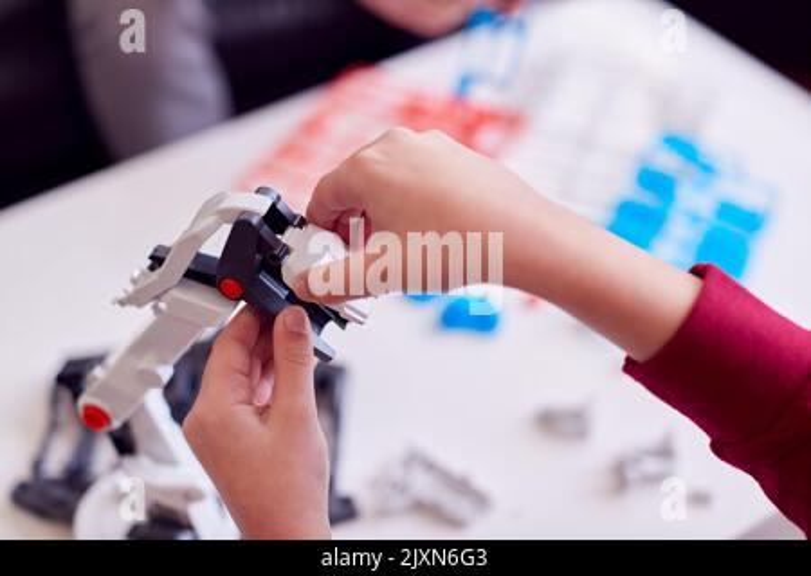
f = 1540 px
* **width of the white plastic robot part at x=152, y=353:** 2.5 cm
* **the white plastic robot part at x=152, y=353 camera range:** 75.5 cm
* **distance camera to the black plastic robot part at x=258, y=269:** 70.1 cm
